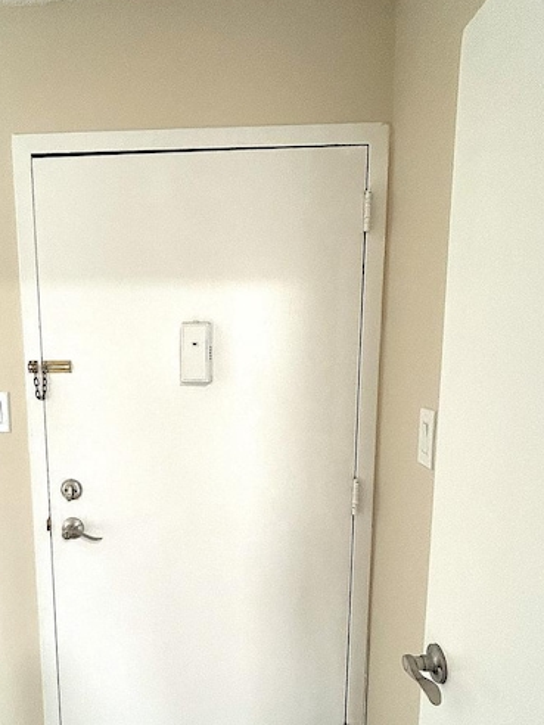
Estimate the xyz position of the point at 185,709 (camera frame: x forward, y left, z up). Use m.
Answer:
(1.30, 0.27, -1.07)

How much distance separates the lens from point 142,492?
1.30 metres

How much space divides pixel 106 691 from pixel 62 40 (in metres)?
1.86

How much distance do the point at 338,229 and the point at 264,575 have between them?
0.98m

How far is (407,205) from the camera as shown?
1249 mm

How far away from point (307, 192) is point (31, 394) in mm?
933

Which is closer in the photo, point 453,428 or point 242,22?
point 453,428

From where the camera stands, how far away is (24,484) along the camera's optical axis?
128 centimetres

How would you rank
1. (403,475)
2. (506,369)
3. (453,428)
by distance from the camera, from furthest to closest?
(403,475) > (453,428) > (506,369)

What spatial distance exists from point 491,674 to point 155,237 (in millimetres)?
1175

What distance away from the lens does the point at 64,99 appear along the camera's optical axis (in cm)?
130

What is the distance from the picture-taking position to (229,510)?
132 centimetres

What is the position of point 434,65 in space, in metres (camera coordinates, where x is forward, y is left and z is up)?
(1.12, -0.31, 0.58)

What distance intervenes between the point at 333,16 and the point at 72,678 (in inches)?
78.2

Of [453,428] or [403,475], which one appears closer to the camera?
[453,428]

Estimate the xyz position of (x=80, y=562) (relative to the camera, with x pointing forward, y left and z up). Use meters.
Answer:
(1.28, 0.58, -0.60)

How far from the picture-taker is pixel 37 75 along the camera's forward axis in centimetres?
130

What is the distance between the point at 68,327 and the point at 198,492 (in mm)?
596

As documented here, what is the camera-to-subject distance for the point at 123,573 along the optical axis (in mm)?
1286

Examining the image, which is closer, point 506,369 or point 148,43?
point 506,369

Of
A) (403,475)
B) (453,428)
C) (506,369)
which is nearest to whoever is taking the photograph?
(506,369)

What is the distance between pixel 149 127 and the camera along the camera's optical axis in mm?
1319

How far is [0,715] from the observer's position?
1.26 metres
